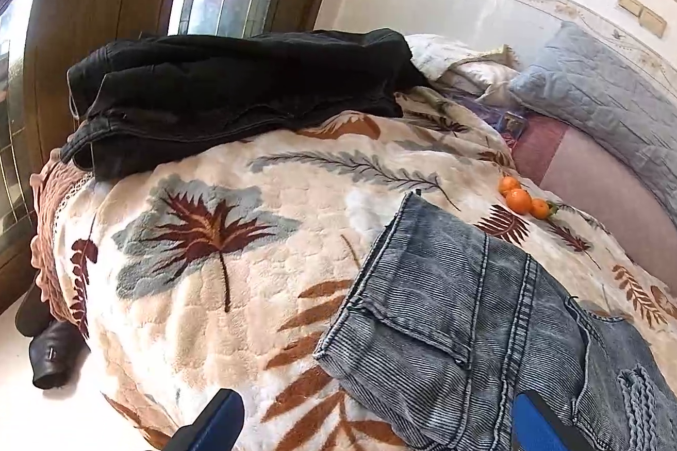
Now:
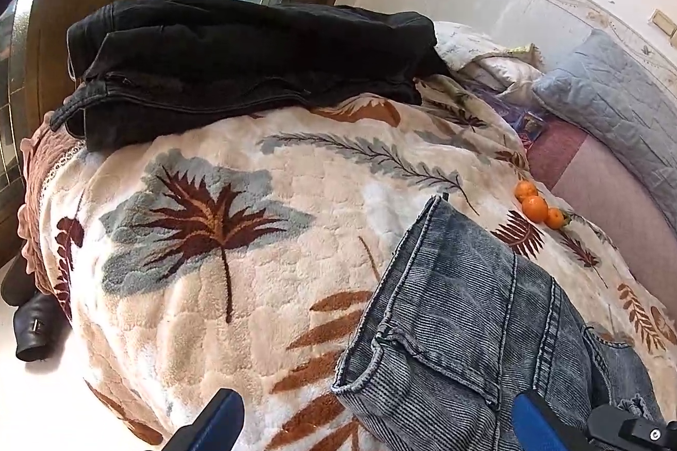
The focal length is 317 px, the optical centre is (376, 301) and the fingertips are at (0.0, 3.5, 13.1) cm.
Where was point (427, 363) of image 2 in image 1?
[395, 326]
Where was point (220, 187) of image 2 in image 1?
[216, 203]
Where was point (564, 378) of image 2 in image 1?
[543, 339]
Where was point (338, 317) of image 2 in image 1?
[323, 302]
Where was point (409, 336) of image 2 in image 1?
[378, 305]
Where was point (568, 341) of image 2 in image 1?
[545, 308]
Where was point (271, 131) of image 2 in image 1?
[259, 153]
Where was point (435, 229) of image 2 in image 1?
[407, 218]
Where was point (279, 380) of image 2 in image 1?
[272, 358]
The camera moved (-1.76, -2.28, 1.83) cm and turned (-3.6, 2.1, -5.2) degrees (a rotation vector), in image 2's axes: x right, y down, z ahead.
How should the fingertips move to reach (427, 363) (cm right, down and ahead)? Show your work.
Same point in image 1: (395, 326)
Lens distortion: small
Without the rotation = (395, 326) rotated by (3.6, -2.1, 5.2) degrees = (382, 307)
Disparity in y = 307 - 363 = -56 px
Pixels from centre = 307 - 301 = 6 px
Depth = (focal length * move down - pixels from centre * move ahead) / disparity = (317 * (-2.28) - 6 * 1.83) / (-56) = (-722.76 - 10.98) / (-56) = -733.74 / (-56) = 13.1 cm
Right of the camera = (x - centre x) * depth / focal length = (427 - 376) * 13.1 / 317 = 2.1 cm
Down from the camera = (y - centre y) * depth / focal length = (363 - 301) * 13.1 / 317 = 2.6 cm
From the fingertips = (right, down, depth) - fingertips = (2.1, 2.6, 13.1) - (0.0, 3.5, 13.1) = (2.1, -0.9, 0.0) cm
If I closed now, would that point be between the fingertips? maybe
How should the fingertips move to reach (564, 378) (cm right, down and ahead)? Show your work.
Same point in image 1: (543, 339)
Lens distortion: too large to triangulate
Depth ≈ 16.0 cm
Right of the camera ≈ 11.1 cm
Down from the camera ≈ 4.6 cm
From the fingertips = (right, down, depth) - fingertips = (11.1, 4.6, 16.0) - (0.0, 3.5, 13.1) = (11.1, 1.1, 2.9) cm
If I closed now, would that point be between the fingertips? no
